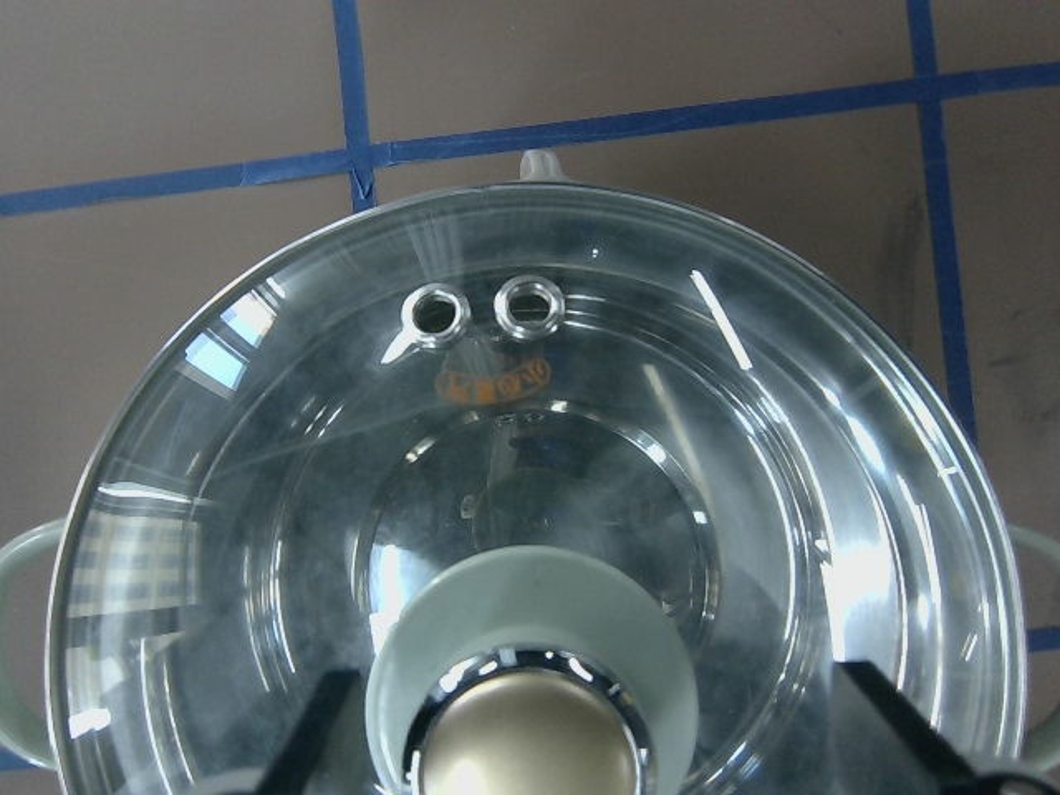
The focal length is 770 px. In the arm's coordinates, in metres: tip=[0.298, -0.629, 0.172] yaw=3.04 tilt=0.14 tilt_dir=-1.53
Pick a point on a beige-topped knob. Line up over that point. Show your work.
Beige-topped knob: at (527, 732)
Going straight down, the gripper lands at: (591, 680)
Offset right in the image ≈ -0.012 m
Offset up in the image ≈ 0.002 m
Image right, in the arm's axes = (cos(yaw), sin(yaw)) = (cos(3.04), sin(3.04)) = (-0.995, 0.101)
Image up, in the arm's axes = (-sin(yaw), cos(yaw)) = (-0.101, -0.995)
Move = offset right · image right + offset up · image up = -0.012 · (-0.995, 0.101) + 0.002 · (-0.101, -0.995) = (0.012, -0.003) m
New position = tip + move = (0.298, -0.629) + (0.012, -0.003) = (0.310, -0.632) m
Distance to move = √(0.012² + (-0.003)²) = 0.012 m
Lined up before moving (within 0.02 m)? 0.012 < 0.02, so yes
